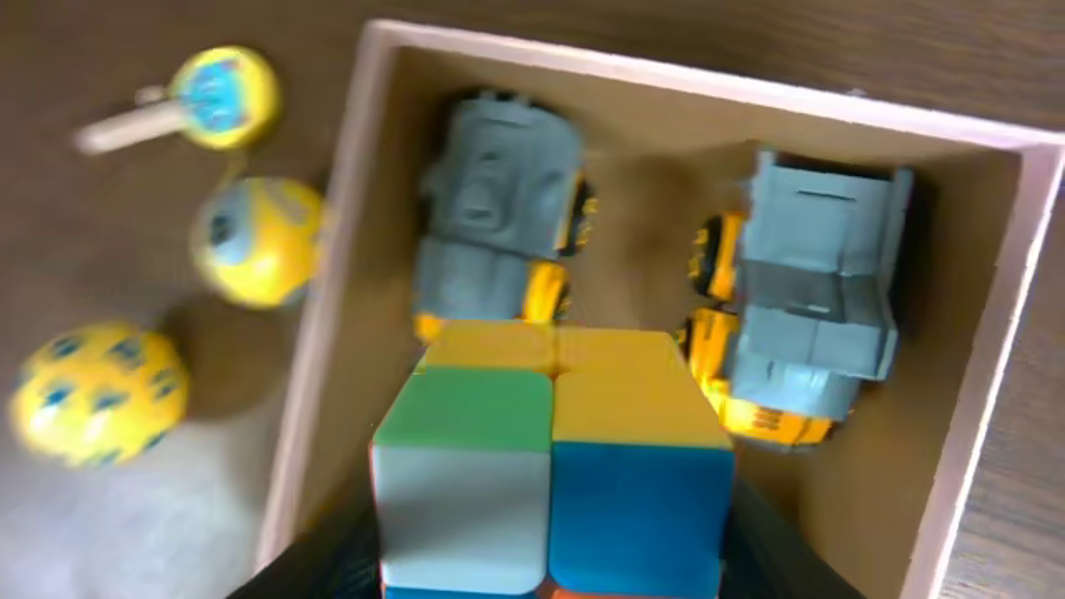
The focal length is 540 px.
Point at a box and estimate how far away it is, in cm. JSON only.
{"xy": [674, 122], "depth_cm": 18.0}
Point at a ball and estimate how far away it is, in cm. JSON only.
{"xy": [102, 393], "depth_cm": 23.5}
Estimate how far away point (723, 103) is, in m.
0.152
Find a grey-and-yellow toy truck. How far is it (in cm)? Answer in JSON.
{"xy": [505, 188], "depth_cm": 18.6}
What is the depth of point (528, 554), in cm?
7.5
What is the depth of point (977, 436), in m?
0.136
